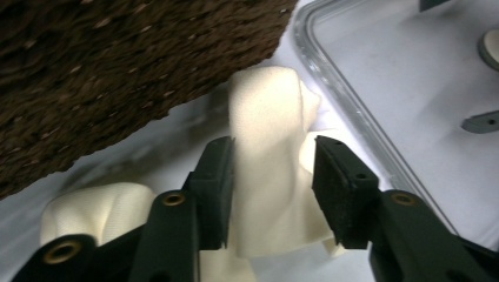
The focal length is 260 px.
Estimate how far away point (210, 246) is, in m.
0.074
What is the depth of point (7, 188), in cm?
11.0
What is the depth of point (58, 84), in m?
0.080
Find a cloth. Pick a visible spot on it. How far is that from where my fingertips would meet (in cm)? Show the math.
Where the fingertips would meet: pixel (271, 157), depth ≈ 11.4 cm
Cloth: pixel (278, 216), depth ≈ 10.7 cm
Forward = object depth - fingertip depth = 10.7 - 11.4 = -0.7 cm
Right of the fingertips ≈ 0.2 cm
Down from the fingertips ≈ 2.4 cm
Total distance = √(forward² + right² + down²) = √((-0.7)² + 0.2² + 2.4²) = 2.5 cm
